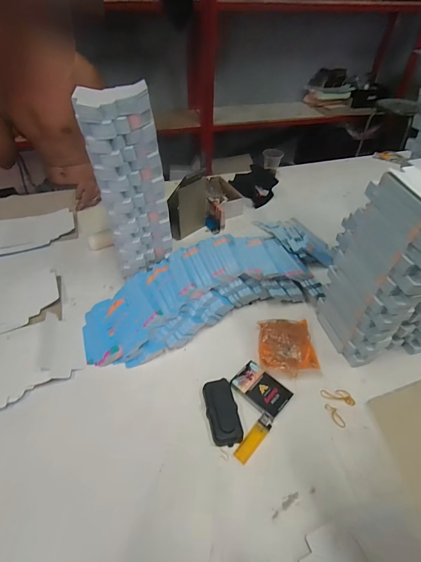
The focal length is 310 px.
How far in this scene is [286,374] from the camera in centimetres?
57.2

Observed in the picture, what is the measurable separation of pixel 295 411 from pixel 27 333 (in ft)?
1.761

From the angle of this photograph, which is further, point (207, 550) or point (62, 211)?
point (62, 211)

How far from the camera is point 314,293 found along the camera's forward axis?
26.53 inches

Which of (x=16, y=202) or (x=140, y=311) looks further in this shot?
(x=16, y=202)

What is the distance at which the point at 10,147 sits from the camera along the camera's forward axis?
96.0 cm

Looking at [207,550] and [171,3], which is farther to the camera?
[171,3]

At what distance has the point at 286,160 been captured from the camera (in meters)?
2.047

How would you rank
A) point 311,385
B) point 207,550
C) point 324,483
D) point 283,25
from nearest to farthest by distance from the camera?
point 207,550 < point 324,483 < point 311,385 < point 283,25

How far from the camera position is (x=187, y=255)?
0.695 meters

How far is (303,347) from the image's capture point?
0.617m

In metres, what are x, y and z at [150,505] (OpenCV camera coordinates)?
(-0.085, 0.319, 0.438)

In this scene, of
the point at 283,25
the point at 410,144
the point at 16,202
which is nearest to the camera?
the point at 410,144

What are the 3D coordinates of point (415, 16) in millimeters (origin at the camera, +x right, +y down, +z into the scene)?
(1034, -1335, 1554)

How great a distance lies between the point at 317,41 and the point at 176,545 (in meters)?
2.148

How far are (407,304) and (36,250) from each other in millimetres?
822

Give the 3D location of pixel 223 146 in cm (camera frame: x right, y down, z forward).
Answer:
(8.6, -89.3, 205.1)

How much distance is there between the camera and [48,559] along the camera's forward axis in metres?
0.393

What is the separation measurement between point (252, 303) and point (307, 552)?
1.427 ft

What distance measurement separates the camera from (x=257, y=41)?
161.9 cm

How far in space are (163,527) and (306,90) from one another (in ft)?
6.951

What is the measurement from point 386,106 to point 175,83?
110.2 centimetres

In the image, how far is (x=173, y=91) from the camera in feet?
5.407
